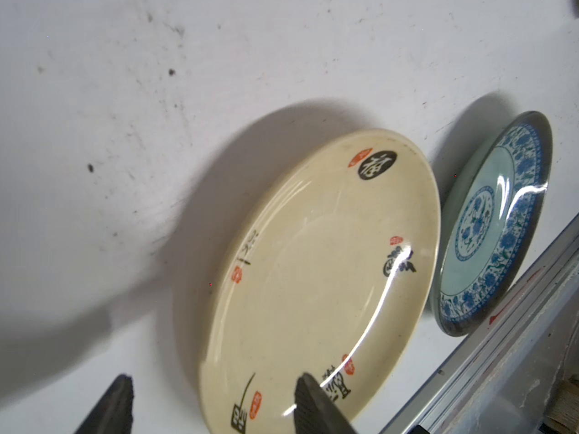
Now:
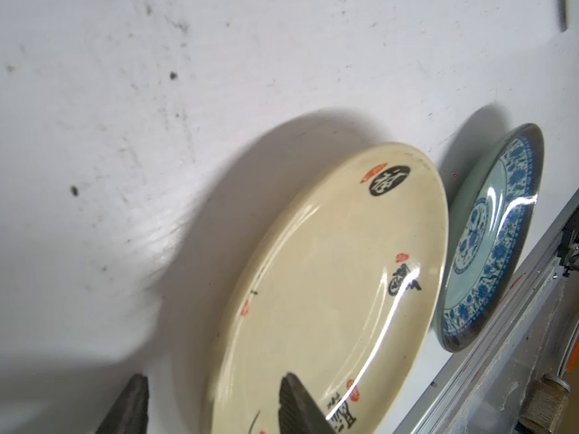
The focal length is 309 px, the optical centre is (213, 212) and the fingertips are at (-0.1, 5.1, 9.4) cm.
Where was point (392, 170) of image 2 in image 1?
[378, 155]
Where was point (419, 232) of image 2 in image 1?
[412, 216]
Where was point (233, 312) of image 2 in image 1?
[224, 276]
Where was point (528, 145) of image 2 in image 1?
[534, 133]
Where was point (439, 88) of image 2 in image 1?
[433, 78]
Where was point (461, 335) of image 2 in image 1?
[464, 321]
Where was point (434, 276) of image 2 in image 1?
[428, 259]
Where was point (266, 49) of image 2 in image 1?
[255, 47]
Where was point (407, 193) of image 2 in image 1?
[396, 178]
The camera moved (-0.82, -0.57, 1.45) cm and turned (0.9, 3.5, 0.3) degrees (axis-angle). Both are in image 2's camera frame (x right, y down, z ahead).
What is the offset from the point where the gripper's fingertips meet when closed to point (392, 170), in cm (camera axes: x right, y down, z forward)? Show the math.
Same point in image 1: (378, 155)
Lens distortion: small
Corrected for the turn = (378, 155) rotated by (-0.9, -3.5, -0.3) degrees = (354, 161)
Shift in x = 354 - 392 = -38 px
Pixels from centre = 354 - 213 = 141 px
Depth = (focal length * move right - pixels from centre * move ahead) / shift = (309 * (-0.82) - 141 * 1.45) / (-38) = (-253.38 - 204.45) / (-38) = -457.83 / (-38) = 12.0 cm
Right of the camera = (x - centre x) * depth / focal length = (392 - 213) * 12.0 / 309 = 7.0 cm
Down from the camera = (y - centre y) * depth / focal length = (170 - 212) * 12.0 / 309 = -1.6 cm
From the fingertips = (right, down, depth) - fingertips = (7.0, -1.6, 12.0) - (-0.1, 5.1, 9.4) = (7.1, -6.7, 2.6) cm
Between the fingers? no
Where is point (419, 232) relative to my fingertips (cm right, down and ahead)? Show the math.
Same point in image 1: (412, 216)
Lens distortion: small
Corrected for the turn = (412, 216) rotated by (-0.9, -3.5, -0.3) degrees = (386, 220)
Shift in x = 386 - 419 = -33 px
Pixels from centre = 386 - 213 = 173 px
Depth = (focal length * move right - pixels from centre * move ahead) / shift = (309 * (-0.82) - 173 * 1.45) / (-33) = (-253.38 - 250.85) / (-33) = -504.23 / (-33) = 15.3 cm
Right of the camera = (x - centre x) * depth / focal length = (419 - 213) * 15.3 / 309 = 10.2 cm
Down from the camera = (y - centre y) * depth / focal length = (232 - 212) * 15.3 / 309 = 1.0 cm
From the fingertips = (right, down, depth) - fingertips = (10.2, 1.0, 15.3) - (-0.1, 5.1, 9.4) = (10.3, -4.1, 5.9) cm
Between the fingers? no
